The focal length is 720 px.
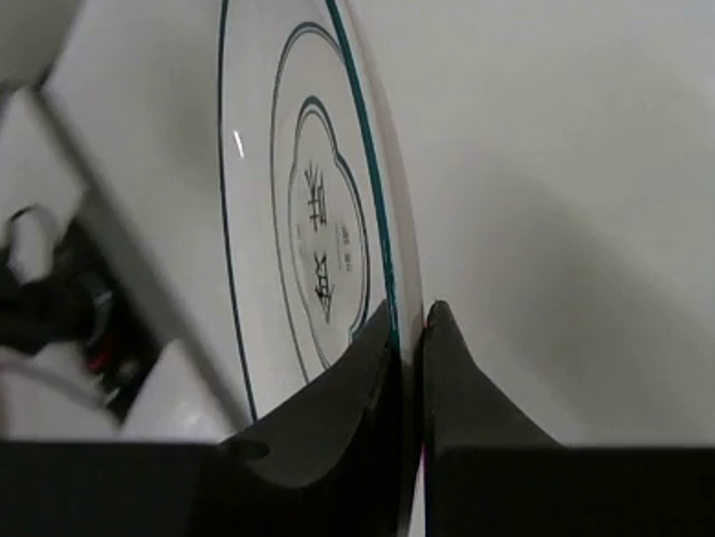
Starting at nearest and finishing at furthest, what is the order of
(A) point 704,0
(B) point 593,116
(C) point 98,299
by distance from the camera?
(A) point 704,0
(B) point 593,116
(C) point 98,299

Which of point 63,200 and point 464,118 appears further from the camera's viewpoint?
point 63,200

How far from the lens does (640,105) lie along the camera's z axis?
374mm

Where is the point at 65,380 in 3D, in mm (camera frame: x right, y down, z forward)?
(-292, 112, 769)

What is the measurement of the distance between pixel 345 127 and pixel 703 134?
255mm

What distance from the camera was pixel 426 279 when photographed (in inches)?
18.64

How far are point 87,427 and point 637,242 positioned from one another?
1.890 feet

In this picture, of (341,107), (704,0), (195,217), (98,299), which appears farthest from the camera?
(98,299)

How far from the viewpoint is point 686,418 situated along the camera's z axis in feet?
1.18

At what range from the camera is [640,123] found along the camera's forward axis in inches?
14.74

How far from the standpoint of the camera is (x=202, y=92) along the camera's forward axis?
0.63 meters

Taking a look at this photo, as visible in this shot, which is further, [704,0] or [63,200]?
[63,200]

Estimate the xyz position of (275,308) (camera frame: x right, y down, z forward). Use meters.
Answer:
(-0.028, 0.014, 0.255)

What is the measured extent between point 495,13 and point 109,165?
1.468 ft

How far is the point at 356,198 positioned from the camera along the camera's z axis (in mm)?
179

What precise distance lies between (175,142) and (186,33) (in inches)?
3.79

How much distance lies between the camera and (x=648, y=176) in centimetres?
37.2

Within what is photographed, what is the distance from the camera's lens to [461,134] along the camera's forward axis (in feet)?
1.49

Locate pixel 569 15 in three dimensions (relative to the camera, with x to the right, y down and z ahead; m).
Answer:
(0.123, -0.148, 0.402)

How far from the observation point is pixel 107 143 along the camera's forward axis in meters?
0.74

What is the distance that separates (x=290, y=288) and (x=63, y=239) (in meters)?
0.60

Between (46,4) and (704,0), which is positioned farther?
(46,4)

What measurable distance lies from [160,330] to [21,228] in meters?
0.27
